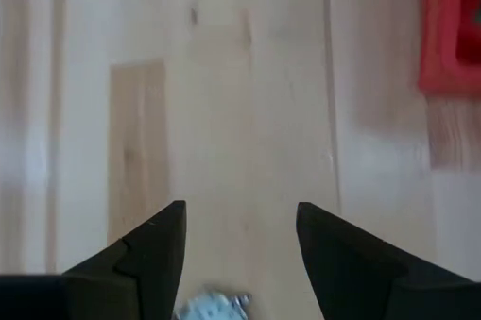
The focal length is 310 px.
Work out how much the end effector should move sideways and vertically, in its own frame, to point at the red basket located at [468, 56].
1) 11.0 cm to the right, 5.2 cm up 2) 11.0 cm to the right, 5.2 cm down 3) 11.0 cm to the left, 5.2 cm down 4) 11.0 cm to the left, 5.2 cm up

1) 11.0 cm to the right, 5.2 cm up

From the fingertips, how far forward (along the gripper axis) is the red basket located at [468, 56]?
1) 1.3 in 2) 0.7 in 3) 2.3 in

3) 2.3 in

